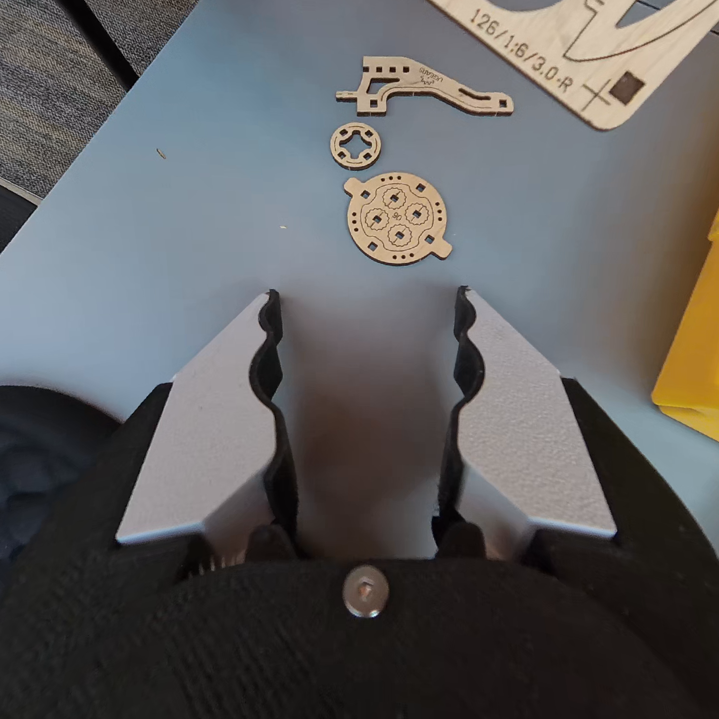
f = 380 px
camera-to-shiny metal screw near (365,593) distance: 5.6 centimetres.
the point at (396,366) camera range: 15.0 centimetres.
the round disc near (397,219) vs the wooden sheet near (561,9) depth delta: 9.2 centimetres.
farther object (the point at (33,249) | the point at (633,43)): The point at (33,249).
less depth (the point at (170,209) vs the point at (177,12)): The point at (170,209).
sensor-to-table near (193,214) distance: 16.0 centimetres.
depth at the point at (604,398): 14.5 centimetres.
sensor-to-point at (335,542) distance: 14.4 centimetres.
